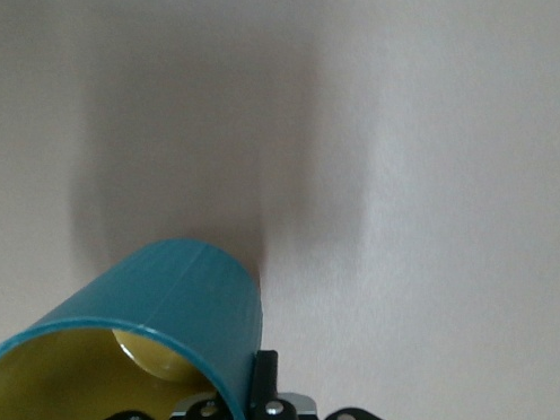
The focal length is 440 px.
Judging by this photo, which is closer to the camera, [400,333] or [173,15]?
[173,15]

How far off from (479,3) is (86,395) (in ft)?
0.74

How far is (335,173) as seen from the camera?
204 millimetres

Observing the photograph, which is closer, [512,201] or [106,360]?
[106,360]

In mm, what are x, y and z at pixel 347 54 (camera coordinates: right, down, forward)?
(30, -69, 194)

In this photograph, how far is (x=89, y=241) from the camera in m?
0.21

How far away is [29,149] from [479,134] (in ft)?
0.69

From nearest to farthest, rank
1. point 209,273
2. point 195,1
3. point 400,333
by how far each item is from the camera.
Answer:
point 209,273 → point 195,1 → point 400,333

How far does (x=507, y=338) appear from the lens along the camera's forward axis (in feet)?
0.72

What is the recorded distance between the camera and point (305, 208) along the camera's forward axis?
20.7cm

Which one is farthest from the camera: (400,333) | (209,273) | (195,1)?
(400,333)

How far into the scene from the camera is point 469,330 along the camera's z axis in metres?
0.22

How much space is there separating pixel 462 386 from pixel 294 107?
0.17m

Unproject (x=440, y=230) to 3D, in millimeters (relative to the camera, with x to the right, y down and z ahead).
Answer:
(77, 10, 208)

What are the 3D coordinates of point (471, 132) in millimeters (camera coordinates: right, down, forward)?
(87, -35, 199)

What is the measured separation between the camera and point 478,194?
0.20 m

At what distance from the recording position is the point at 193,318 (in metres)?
0.12

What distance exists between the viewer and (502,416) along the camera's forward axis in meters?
0.23

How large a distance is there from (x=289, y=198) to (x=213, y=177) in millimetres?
37

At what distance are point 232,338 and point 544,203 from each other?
6.37 inches

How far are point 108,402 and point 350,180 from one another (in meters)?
0.14

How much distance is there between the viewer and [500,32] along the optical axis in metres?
0.19

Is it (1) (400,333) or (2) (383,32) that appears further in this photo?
(1) (400,333)
